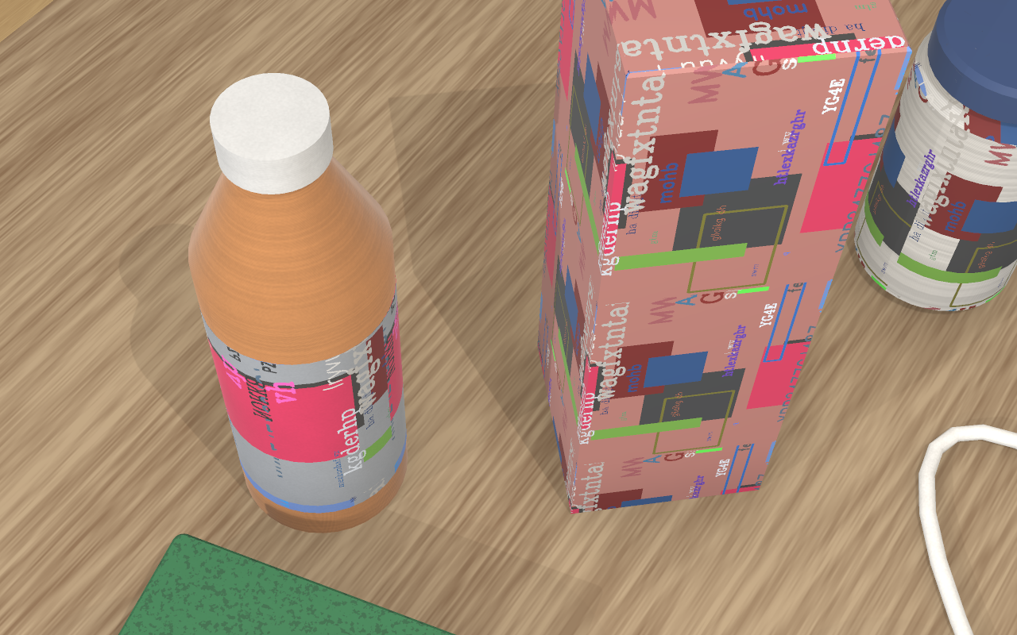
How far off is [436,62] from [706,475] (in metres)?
0.23

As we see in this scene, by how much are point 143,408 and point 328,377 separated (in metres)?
0.13

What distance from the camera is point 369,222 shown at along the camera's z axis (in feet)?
1.30

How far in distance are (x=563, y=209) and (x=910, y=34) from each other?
0.28 m

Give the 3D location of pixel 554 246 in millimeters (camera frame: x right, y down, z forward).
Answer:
(15, -23, 463)

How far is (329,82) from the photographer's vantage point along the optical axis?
611mm

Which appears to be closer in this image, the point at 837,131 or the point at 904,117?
the point at 837,131

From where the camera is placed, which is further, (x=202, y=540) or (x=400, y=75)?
(x=400, y=75)

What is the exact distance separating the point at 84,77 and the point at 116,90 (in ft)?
0.05

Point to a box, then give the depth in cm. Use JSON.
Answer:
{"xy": [698, 228], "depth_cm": 37.2}

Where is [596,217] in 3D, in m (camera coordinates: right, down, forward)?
(0.023, -0.027, 0.381)

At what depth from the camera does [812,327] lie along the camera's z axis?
1.379ft

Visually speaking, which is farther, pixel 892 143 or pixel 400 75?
pixel 400 75

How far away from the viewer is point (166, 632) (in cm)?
44.2

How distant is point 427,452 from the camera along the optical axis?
509mm

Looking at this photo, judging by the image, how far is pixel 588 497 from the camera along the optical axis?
48.7 centimetres

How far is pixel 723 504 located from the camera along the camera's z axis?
50.0cm

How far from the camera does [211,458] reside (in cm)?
50.5
